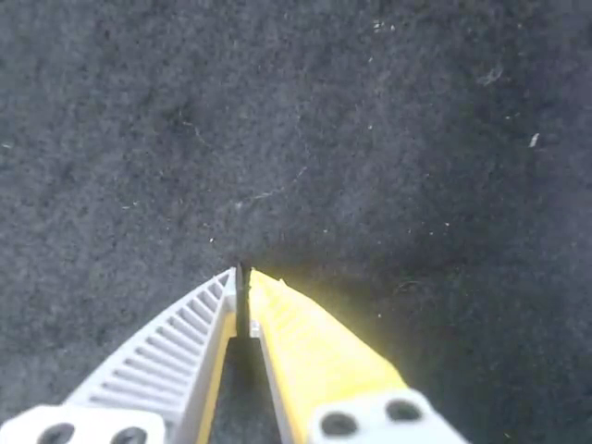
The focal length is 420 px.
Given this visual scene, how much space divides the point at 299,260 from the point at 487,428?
0.082 metres

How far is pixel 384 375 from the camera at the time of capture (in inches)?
3.28

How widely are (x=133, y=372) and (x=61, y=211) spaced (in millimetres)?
67

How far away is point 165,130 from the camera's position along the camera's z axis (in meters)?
0.129

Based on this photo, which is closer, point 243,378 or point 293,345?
point 293,345

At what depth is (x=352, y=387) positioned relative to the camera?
81 millimetres

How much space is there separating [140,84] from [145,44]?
12 millimetres

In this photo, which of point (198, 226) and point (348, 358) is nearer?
point (348, 358)

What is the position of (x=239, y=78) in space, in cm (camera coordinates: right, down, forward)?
(-1.4, -4.2, 12.8)

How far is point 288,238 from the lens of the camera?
0.433ft

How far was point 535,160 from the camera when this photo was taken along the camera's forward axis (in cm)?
13.0

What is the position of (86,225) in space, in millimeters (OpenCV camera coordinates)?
(-62, 3, 131)

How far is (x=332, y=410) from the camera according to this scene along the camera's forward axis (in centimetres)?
7.4

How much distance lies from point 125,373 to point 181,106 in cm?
7.8

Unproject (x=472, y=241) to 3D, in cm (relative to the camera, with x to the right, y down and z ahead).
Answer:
(5.9, 0.8, 13.2)

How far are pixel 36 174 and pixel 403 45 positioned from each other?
0.119 m

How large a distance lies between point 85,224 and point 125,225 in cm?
1.2

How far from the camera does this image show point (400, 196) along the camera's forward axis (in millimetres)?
131

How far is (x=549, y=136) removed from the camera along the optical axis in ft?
0.425

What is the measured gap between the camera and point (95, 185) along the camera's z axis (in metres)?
0.130

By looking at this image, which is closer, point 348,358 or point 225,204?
point 348,358
